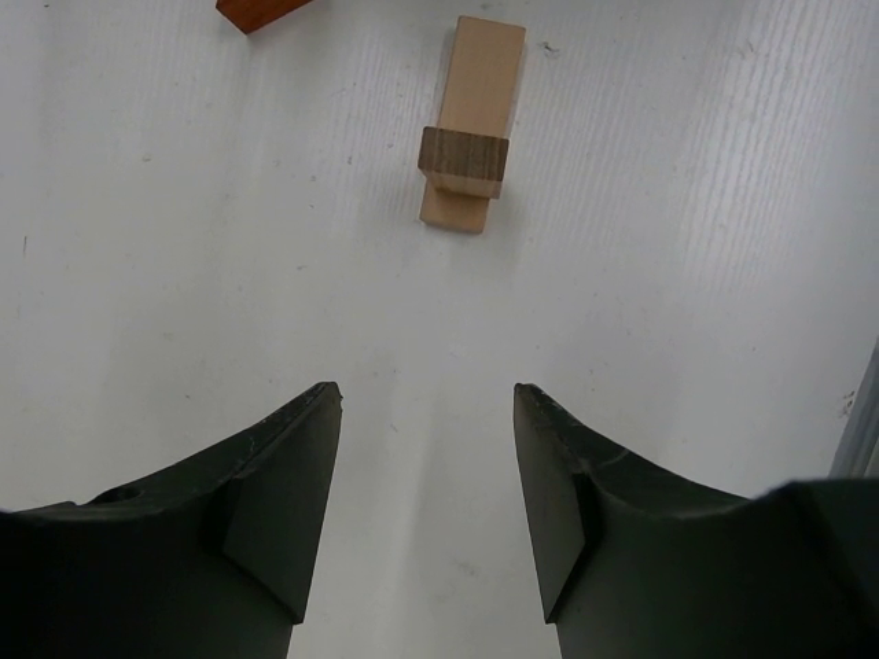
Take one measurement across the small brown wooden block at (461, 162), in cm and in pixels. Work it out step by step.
Actual span ≈ 2.9 cm
Endpoints: (419, 155), (503, 169)
Apparent span = √((503 − 419)² + (169 − 155)²) = 85 px
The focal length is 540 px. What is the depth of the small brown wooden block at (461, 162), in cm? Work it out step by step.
Depth = focal length × actual span / apparent span = 540 × 2.9 / 85 = 18.4 cm
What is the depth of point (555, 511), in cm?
9.4
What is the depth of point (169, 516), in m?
0.061
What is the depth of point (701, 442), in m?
0.262
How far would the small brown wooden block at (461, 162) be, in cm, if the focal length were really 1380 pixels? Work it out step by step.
Depth = focal length × actual span / apparent span = 1380 × 2.9 / 85 = 47.1 cm
